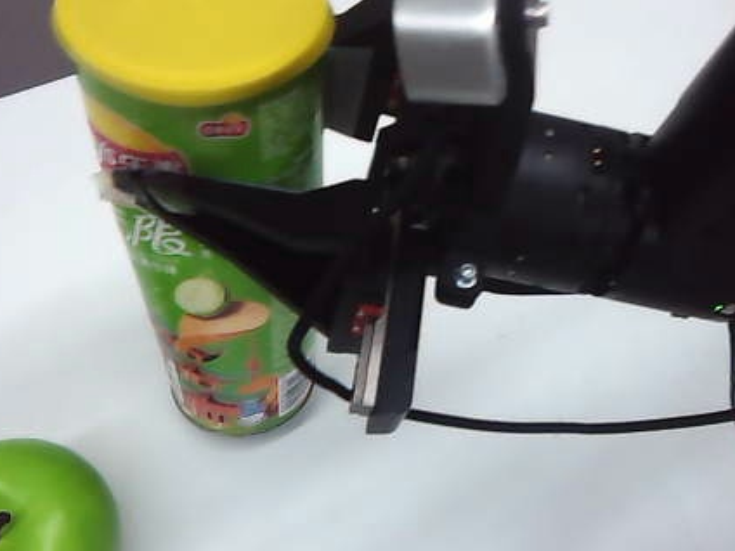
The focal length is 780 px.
Input: Pixel x=446, y=61 is how far from the camera? I need it in centimetres.
Output: About 17.0 cm.
Input: Is pixel x=498, y=0 nearer the camera than pixel x=479, y=321, or is it the reverse?
Output: Pixel x=498, y=0.
Input: How far from the camera would you say pixel x=623, y=380 is? I need it in centimetres.
Output: About 41.9 cm.
Input: How far off is pixel x=82, y=427 from whoever took this picture? I need it in centimetres.
Output: About 37.3 cm.
Input: Would you say pixel x=335, y=473 sits under 64 cm away from the camera?
Output: Yes.
